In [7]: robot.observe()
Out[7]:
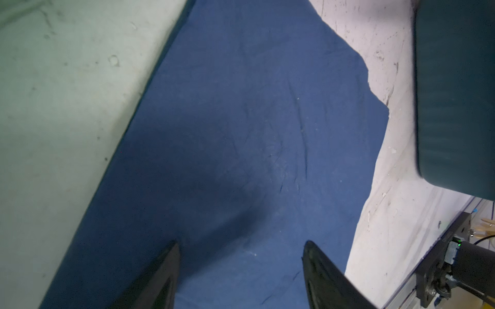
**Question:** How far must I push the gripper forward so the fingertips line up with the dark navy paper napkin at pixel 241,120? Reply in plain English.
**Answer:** About 4.1 centimeters along the axis.

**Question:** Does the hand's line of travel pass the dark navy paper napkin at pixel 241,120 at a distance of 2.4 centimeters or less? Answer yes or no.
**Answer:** no

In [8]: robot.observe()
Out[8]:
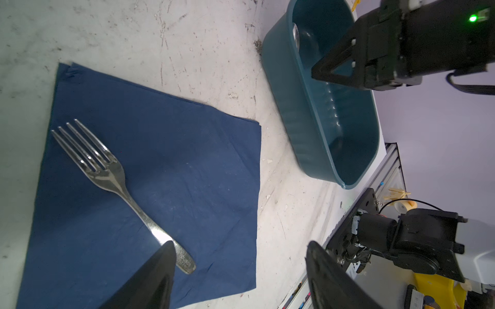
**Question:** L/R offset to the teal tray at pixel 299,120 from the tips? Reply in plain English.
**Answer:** 7.8 centimeters right, more or less.

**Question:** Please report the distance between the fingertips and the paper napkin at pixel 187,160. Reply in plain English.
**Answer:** 11.6 centimeters.

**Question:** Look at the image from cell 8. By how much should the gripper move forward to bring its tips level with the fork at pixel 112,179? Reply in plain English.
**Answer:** Close to 6.4 centimeters.

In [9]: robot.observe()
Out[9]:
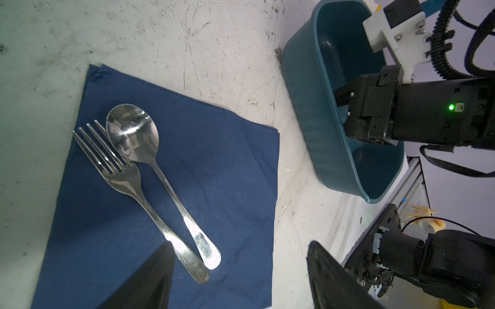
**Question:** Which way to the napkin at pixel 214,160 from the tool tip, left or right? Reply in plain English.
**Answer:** Confirmed: left.

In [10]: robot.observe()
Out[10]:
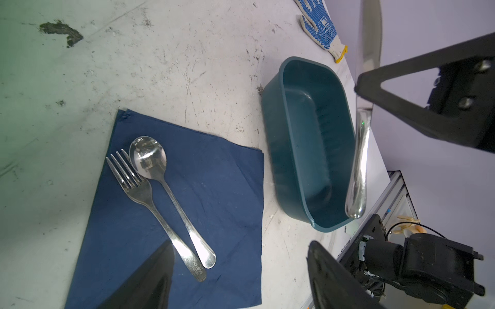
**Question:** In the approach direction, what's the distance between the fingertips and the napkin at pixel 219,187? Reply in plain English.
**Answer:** About 13.0 centimeters, forward only.

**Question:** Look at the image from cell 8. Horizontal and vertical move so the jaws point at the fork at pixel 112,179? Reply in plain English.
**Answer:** 11.1 centimeters left and 0.1 centimeters up, then it's aligned.

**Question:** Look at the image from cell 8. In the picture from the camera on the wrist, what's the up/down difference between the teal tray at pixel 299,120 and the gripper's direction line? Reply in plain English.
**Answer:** Just 2.0 centimeters up.

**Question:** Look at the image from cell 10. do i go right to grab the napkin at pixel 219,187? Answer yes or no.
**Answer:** no

